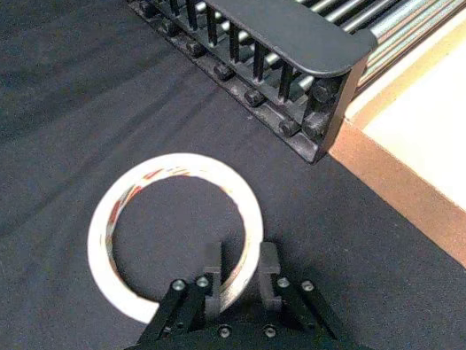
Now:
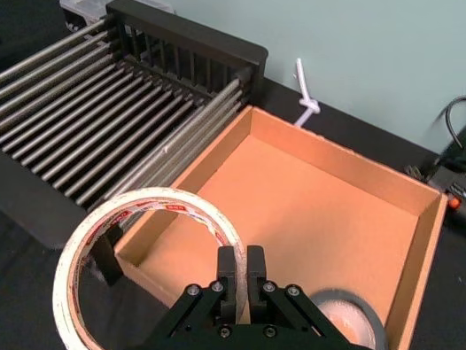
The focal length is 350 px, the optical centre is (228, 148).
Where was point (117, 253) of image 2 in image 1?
[347, 119]
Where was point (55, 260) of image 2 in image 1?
[240, 119]
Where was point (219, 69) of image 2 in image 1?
out of view
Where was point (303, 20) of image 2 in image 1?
out of view
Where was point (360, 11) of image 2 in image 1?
out of view
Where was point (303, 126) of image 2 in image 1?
out of view
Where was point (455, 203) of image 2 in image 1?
out of view
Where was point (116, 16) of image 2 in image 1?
out of view
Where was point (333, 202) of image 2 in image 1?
out of view
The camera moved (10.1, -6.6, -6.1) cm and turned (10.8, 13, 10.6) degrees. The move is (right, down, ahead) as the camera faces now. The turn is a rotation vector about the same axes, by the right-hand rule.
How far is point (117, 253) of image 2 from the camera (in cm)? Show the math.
In image 1: (347, 119)
Lens distortion: small
Corrected for the turn = (347, 119) rotated by (-10.8, -13, -10.6) degrees = (263, 172)
Disparity in x = 263 − 117 = 146 px
Pixels from centre = 263 − 228 = 35 px
Depth = (focal length × move right − pixels from centre × move ahead) / disparity = (350 × 10.1 − 35 × (-6.1)) / 146 = (3535 − (-213.5)) / 146 = 3748.5 / 146 = 25.7 cm
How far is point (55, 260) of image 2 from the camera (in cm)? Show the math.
In image 1: (240, 119)
Lens distortion: small
Corrected for the turn = (240, 119) rotated by (-10.8, -13, -10.6) degrees = (160, 191)
Disparity in x = 160 − 55 = 105 px
Pixels from centre = 160 − 228 = -68 px
Depth = (focal length × move right − pixels from centre × move ahead) / disparity = (350 × 10.1 − (-68) × (-6.1)) / 105 = (3535 − 414.8) / 105 = 3120.2 / 105 = 29.7 cm
